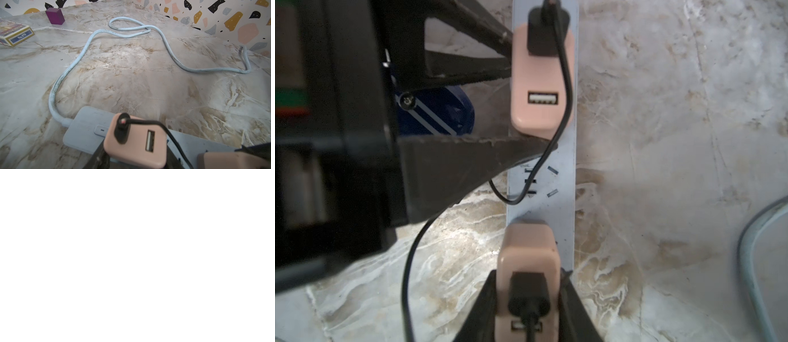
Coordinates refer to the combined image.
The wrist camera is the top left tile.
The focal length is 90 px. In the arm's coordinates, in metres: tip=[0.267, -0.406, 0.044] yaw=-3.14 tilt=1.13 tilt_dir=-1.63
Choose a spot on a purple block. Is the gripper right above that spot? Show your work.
Purple block: pixel (54, 16)
Spot straight below the gripper: (130, 147)
Gap right in the image: about -0.217 m
Gap up in the image: about 0.288 m
Image right, in the arm's axes = (cos(yaw), sin(yaw)) = (cos(-3.14), sin(-3.14)) = (-1.000, -0.002)
Image up, in the arm's axes = (-sin(yaw), cos(yaw)) = (0.002, -1.000)
Move = gap right * image right + gap up * image up = -0.217 * (-1.000, -0.002) + 0.288 * (0.002, -1.000) = (0.218, -0.288) m
Goal = tip + move = (0.267, -0.406) + (0.218, -0.288) = (0.485, -0.694) m
Length of the move = sqrt(0.218^2 + (-0.288)^2) = 0.361 m
Lined up (within 0.02 m)? 0.361 >= 0.02, so no
